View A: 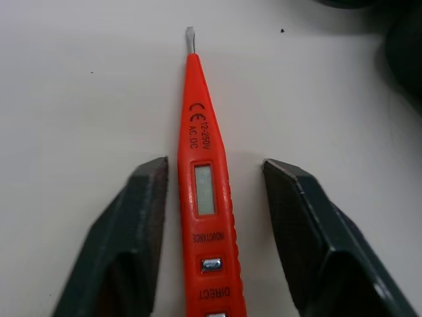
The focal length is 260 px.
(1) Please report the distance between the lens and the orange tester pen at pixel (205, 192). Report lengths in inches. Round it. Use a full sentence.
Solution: From where the picture was taken, the orange tester pen at pixel (205, 192) is about 4 in away.
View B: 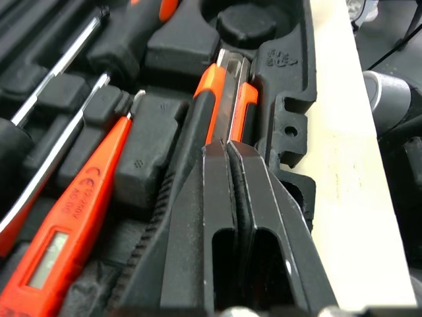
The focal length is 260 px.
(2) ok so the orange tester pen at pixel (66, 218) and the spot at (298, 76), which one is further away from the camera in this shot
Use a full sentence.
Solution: As for the orange tester pen at pixel (66, 218) and the spot at (298, 76), the farther away is the spot at (298, 76).
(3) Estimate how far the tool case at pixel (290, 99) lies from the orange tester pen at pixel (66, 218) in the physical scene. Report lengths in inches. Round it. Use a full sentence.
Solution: Measured in 3D, the distance from the orange tester pen at pixel (66, 218) to the tool case at pixel (290, 99) is 4 in.
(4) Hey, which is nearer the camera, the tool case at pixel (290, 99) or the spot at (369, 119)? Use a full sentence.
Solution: In the comparison between the tool case at pixel (290, 99) and the spot at (369, 119), the closer to the camera is the tool case at pixel (290, 99).
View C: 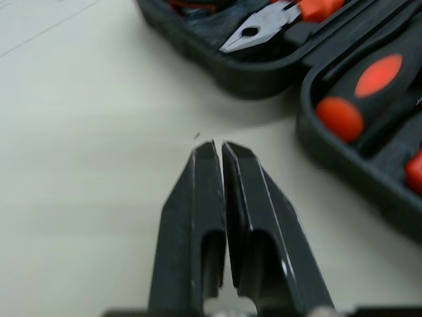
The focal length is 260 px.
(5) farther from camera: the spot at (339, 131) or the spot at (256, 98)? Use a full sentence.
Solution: Between the spot at (339, 131) and the spot at (256, 98), the one lying at greater depth is the spot at (256, 98).
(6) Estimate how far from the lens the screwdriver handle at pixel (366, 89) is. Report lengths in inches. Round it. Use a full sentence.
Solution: Looking through the camera, the screwdriver handle at pixel (366, 89) is about 5 in away.
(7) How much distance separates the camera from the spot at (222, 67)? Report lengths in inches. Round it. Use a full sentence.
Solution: From the viewpoint of this photo, the spot at (222, 67) is 6 in away.
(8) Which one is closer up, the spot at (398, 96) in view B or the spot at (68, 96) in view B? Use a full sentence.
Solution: Of the spot at (398, 96) in view B and the spot at (68, 96) in view B, the shallower in depth is the spot at (68, 96) in view B.
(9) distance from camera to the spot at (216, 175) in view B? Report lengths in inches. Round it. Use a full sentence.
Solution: The scene depth at the spot at (216, 175) in view B is 3 in.
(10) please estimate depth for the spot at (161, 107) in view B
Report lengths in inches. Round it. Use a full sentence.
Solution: Measured from the camera, the spot at (161, 107) in view B is 5 in away.
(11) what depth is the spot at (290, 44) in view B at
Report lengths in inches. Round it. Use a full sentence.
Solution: Relative to the camera, the spot at (290, 44) in view B sits at a depth of 6 in.
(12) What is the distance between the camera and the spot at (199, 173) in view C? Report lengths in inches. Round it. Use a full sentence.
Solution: Measured from the camera, the spot at (199, 173) in view C is 3 in away.
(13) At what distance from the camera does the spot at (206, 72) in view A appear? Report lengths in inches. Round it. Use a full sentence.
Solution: The depth of the spot at (206, 72) in view A is 4 in.
